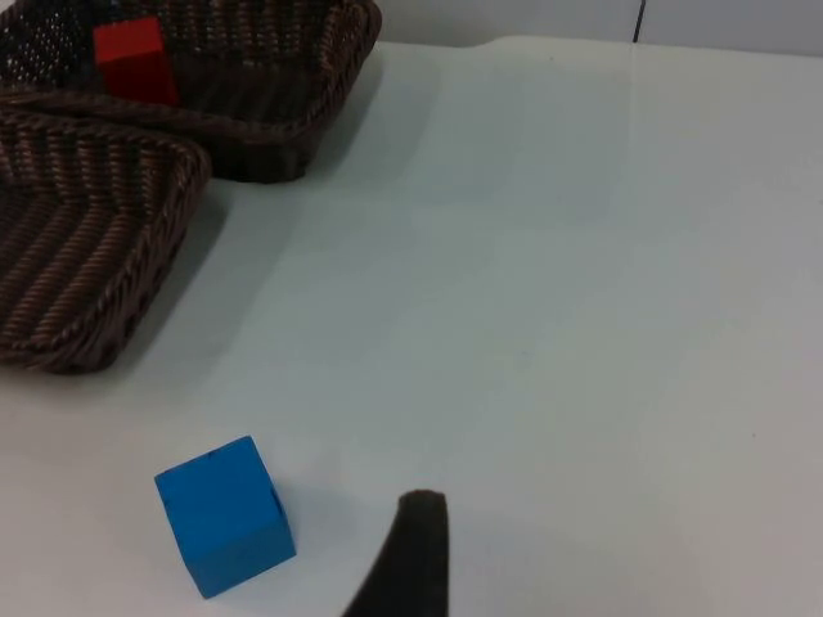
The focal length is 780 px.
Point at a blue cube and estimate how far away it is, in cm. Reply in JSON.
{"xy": [225, 516], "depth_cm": 37.0}
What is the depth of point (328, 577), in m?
0.40
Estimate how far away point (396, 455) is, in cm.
44.3
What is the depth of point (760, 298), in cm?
51.4
